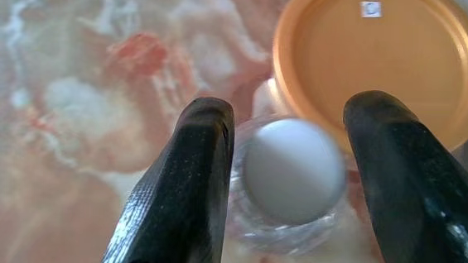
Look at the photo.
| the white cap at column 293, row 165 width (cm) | 2.6 |
